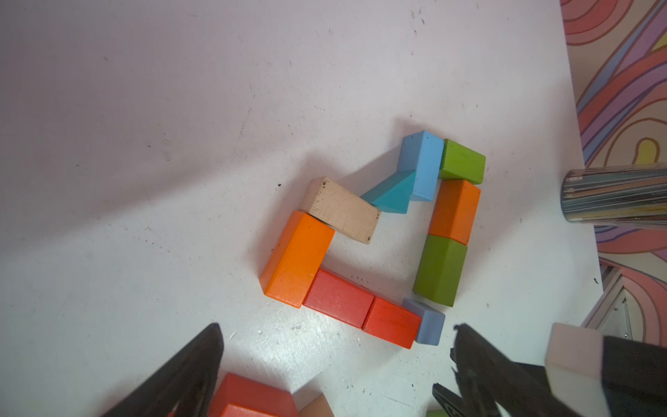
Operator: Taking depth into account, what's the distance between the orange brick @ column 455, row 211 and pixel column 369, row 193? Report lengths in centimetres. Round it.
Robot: approx 9 centimetres
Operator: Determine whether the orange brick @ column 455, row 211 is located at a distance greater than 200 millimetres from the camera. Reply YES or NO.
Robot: YES
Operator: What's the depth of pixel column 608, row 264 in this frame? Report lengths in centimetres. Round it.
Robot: Depth: 50 centimetres.
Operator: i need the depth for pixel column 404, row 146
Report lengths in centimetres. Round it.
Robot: I'd estimate 23 centimetres.
